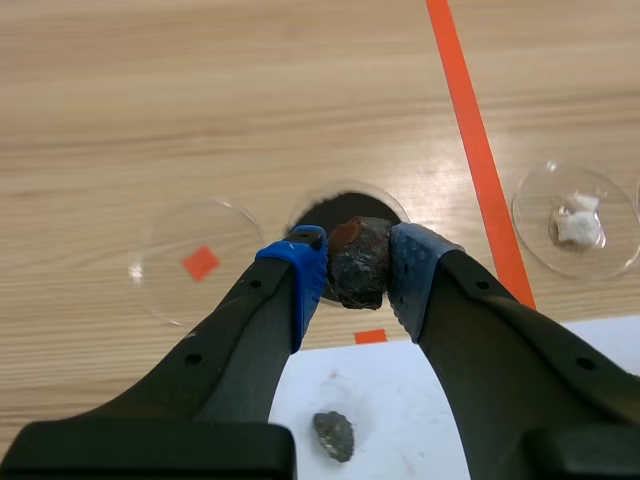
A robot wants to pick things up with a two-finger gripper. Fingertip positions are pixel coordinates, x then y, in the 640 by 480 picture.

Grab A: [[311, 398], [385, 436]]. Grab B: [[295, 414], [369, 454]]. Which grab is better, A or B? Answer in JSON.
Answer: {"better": "B", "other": "slips"}

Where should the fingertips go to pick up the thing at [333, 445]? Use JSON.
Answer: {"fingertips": [[299, 446], [370, 424]]}

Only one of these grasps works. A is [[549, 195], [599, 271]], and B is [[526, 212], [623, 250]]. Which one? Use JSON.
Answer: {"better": "B", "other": "slips"}

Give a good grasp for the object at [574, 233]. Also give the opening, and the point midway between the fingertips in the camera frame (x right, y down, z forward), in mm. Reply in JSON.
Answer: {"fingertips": [[542, 255], [604, 189]], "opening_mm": 77, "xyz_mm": [178, -18, 276]}

